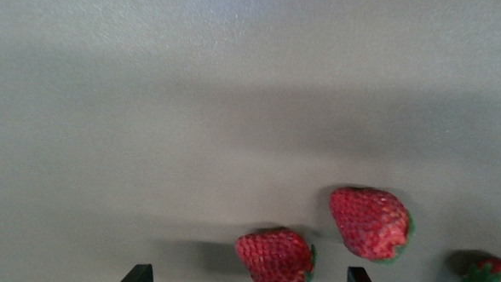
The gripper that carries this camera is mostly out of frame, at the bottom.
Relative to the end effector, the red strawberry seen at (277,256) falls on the right.
